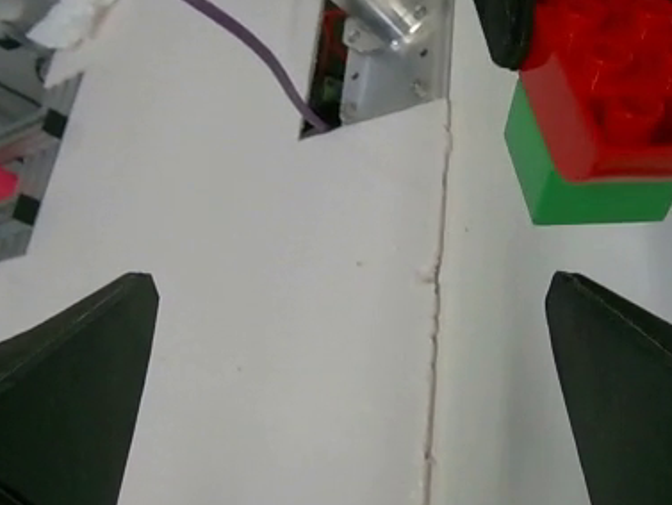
Measured point to point, the surface at x=339, y=116 and the surface at x=316, y=416 are 21.4 cm apart.
The distance between the lens and the surface at x=375, y=279 is 44.1 cm.
The depth of the surface at x=339, y=116 is 51.3 cm.
The surface at x=131, y=65 lies at a distance from the surface at x=307, y=206 of about 37.2 cm.
Along the camera's viewing axis, the surface at x=564, y=102 is 13.3 cm out.
The surface at x=131, y=65 lies at roughly 76.1 cm from the camera.
